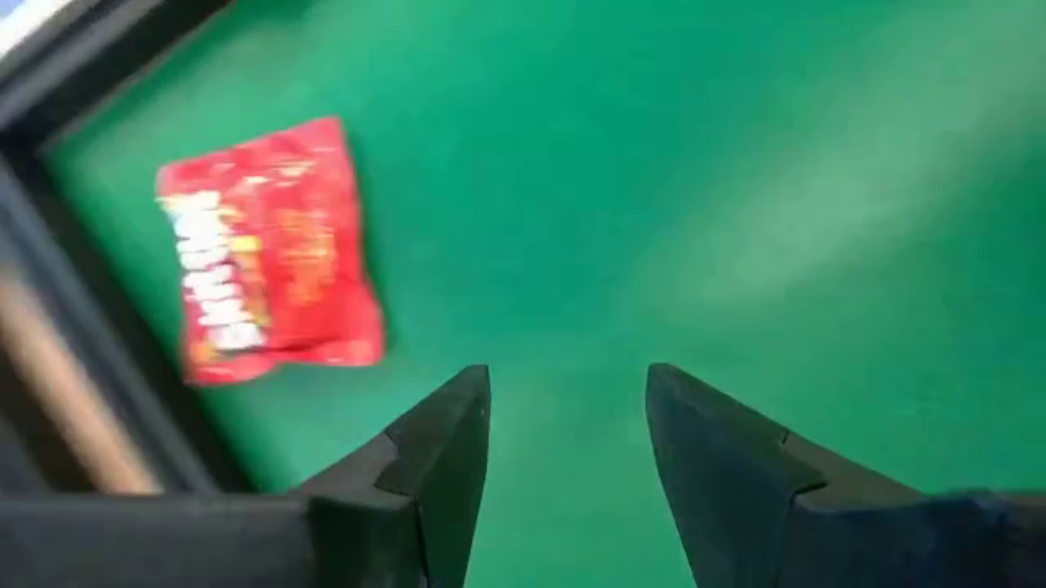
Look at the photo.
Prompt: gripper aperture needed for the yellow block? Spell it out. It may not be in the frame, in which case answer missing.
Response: missing

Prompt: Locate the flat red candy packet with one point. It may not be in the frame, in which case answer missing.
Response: (268, 247)

